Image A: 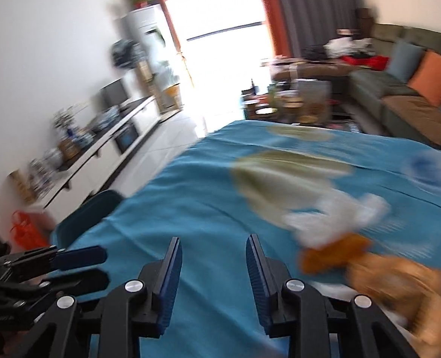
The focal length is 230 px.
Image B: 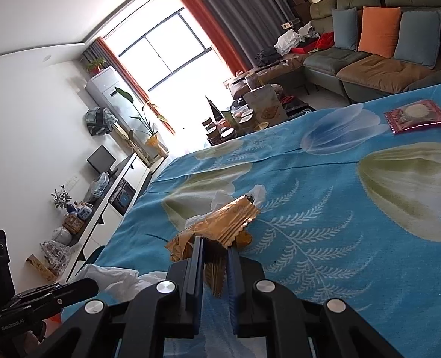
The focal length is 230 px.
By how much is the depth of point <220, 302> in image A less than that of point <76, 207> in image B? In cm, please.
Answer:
184.9 centimetres
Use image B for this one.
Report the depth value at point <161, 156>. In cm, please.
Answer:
343.0 centimetres
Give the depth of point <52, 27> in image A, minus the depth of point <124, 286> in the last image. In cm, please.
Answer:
133.2 centimetres
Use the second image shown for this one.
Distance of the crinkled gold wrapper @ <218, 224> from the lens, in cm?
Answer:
12.8 centimetres
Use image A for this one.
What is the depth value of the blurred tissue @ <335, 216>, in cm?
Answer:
19.1 centimetres
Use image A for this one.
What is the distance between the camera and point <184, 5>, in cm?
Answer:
300.3 centimetres
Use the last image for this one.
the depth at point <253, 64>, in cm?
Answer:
319.2 centimetres
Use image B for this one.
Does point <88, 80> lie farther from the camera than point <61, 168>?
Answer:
yes
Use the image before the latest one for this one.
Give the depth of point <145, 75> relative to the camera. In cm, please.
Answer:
287.7 centimetres
